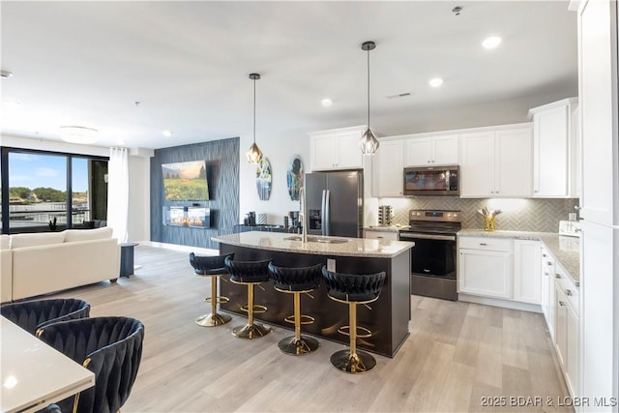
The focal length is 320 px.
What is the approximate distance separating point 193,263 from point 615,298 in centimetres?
338

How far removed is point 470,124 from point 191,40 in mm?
4021

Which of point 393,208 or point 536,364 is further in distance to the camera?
point 393,208

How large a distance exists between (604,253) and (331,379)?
1963mm

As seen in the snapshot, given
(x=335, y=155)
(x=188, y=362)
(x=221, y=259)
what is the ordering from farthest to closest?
(x=335, y=155) → (x=221, y=259) → (x=188, y=362)

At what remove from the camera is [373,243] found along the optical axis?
3.36 metres

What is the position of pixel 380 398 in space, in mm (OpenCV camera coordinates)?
(507, 1372, 2256)

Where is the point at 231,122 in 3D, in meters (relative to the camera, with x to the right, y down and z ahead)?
(-1.47, -1.58, 5.96)

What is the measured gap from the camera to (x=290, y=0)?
226 centimetres

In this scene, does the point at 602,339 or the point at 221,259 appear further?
the point at 221,259

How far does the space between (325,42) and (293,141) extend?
3738mm

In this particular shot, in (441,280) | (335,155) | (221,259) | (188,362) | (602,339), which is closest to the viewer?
(602,339)

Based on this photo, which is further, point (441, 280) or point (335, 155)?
point (335, 155)

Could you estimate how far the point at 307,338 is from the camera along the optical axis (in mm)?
3168

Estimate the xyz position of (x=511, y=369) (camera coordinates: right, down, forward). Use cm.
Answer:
(168, 136, 264)

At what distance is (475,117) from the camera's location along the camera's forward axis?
4.76 metres

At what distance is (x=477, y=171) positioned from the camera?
448cm

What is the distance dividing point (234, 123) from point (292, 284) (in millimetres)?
4097

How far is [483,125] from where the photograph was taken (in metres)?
4.68

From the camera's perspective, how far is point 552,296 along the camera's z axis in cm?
281

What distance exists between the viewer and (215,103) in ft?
15.6

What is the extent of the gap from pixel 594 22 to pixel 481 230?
3499mm

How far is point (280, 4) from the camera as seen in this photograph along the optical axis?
7.54 feet
